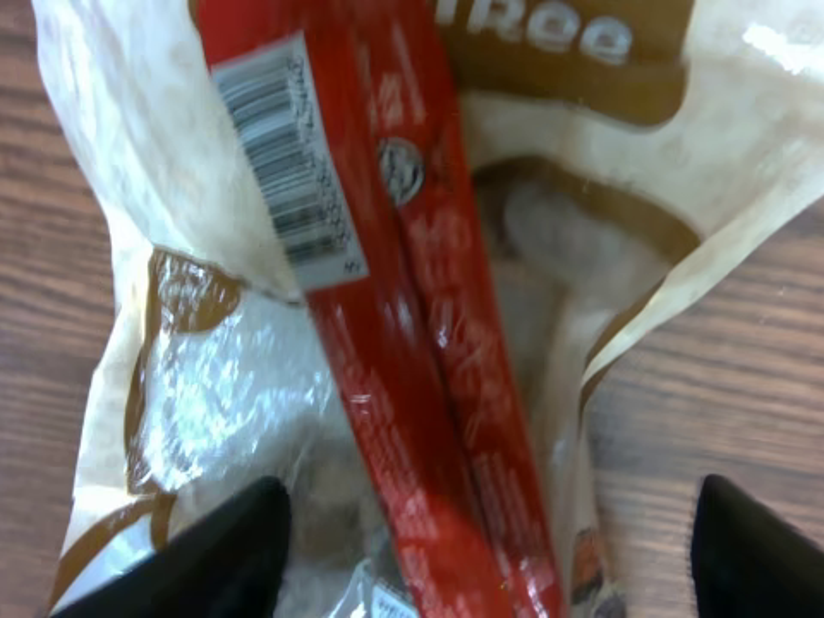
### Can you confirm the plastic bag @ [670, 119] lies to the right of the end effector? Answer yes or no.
Yes.

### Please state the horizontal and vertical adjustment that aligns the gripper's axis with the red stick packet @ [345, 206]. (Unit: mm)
Left 18 millimeters and up 51 millimeters.

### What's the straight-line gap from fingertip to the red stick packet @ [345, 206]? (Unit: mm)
About 54 millimeters.

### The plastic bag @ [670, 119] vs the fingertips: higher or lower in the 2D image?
Higher.

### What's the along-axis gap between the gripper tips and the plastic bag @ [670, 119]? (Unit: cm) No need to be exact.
About 3 centimeters.

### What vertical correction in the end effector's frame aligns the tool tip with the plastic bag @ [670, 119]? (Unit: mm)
Up 60 millimeters.

